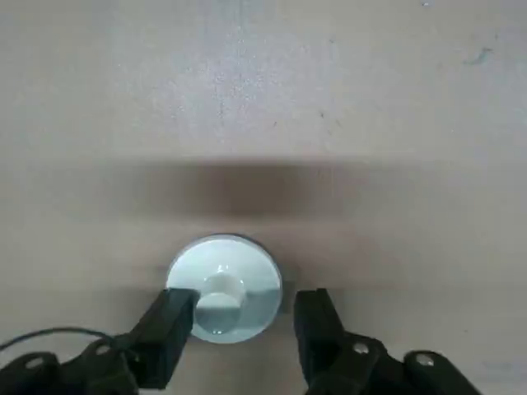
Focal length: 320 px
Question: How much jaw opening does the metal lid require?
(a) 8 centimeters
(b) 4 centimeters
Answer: b

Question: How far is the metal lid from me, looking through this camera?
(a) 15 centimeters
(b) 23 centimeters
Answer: a

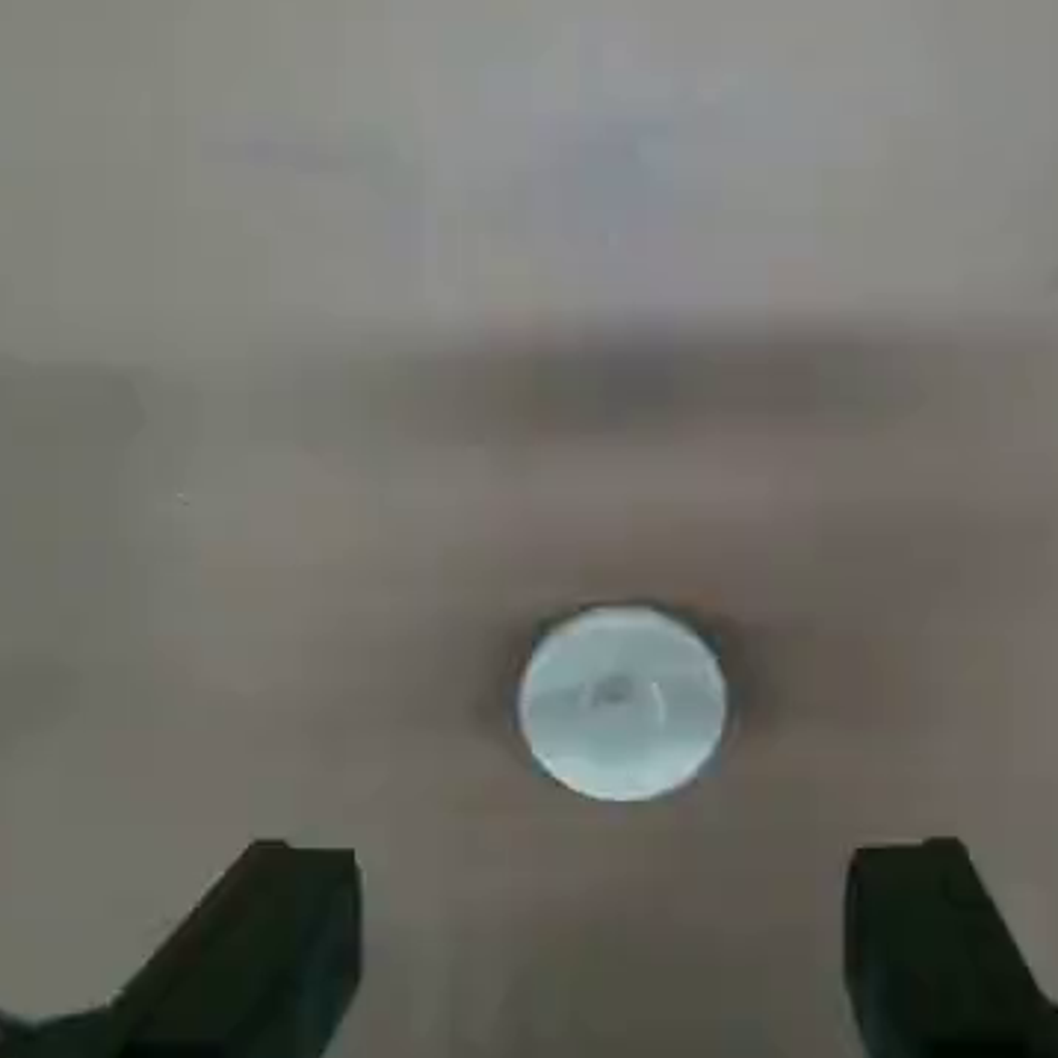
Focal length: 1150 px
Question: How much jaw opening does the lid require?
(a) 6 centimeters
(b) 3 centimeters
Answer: a

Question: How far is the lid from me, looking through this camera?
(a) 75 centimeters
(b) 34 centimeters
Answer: b

